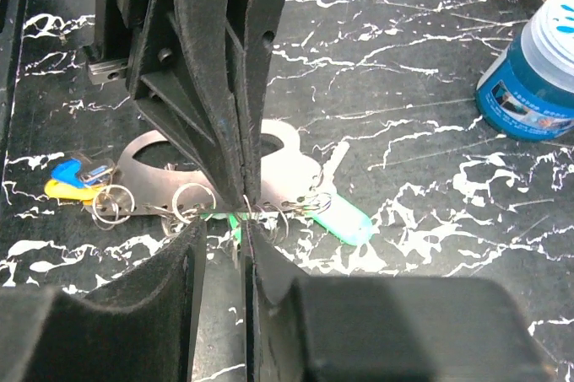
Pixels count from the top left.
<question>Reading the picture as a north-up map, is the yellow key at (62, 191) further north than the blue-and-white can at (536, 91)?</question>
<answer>no</answer>
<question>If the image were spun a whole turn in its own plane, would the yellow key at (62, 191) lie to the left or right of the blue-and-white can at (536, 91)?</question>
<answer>left</answer>
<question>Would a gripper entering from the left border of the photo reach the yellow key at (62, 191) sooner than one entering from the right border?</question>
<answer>yes</answer>
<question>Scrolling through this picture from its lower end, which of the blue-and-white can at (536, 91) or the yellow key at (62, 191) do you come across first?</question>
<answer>the yellow key</answer>
